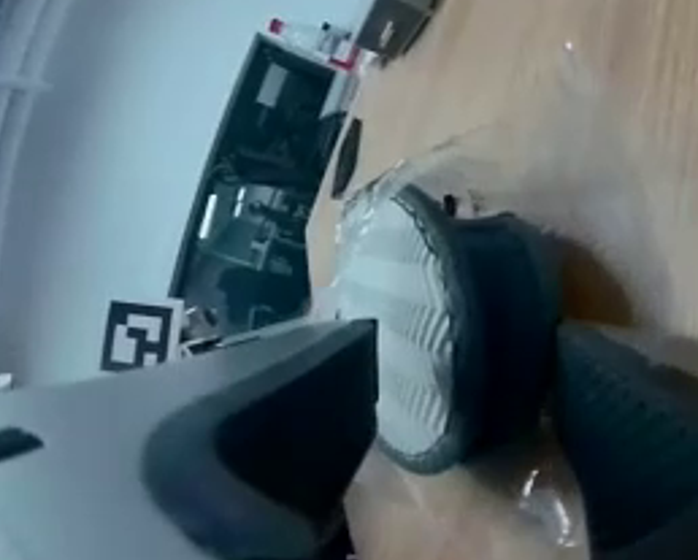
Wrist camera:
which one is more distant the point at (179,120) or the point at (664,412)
The point at (179,120)

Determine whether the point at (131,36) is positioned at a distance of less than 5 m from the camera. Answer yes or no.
Yes

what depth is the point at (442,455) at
0.12 m

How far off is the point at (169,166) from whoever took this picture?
2.76 m

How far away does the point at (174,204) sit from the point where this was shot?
2.86 m

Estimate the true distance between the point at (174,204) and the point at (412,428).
3.04 m

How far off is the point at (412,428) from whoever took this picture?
0.12 m

